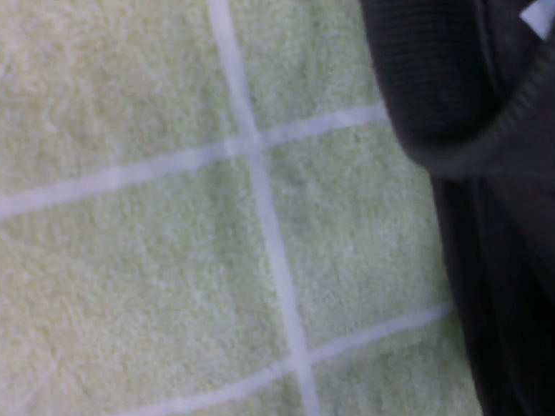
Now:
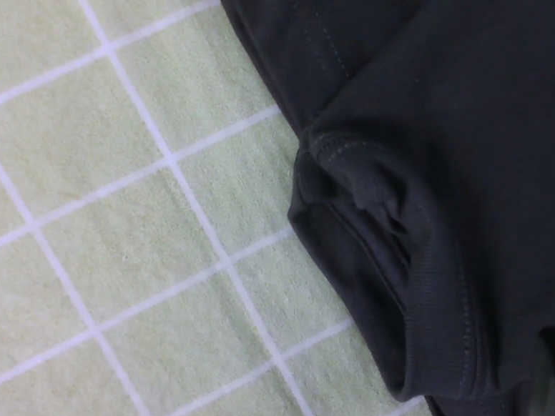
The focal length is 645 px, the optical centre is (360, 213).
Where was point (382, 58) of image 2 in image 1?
out of view
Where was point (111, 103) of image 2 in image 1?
out of view
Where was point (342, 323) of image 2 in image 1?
[433, 310]
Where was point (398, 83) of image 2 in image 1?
out of view
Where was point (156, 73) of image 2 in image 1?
out of view
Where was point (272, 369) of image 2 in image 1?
[284, 377]
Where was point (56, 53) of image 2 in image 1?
out of view
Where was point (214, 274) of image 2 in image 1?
[217, 163]
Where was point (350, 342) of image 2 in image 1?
[435, 346]
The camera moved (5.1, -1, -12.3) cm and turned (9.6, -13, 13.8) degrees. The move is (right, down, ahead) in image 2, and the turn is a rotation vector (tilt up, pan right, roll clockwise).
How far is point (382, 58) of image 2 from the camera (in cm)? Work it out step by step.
In image 1: out of view, so can't triangulate
Depth by eye ≈ 19.7 cm
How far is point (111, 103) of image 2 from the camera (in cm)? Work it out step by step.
In image 1: out of view, so can't triangulate
Depth by eye ≈ 20.7 cm
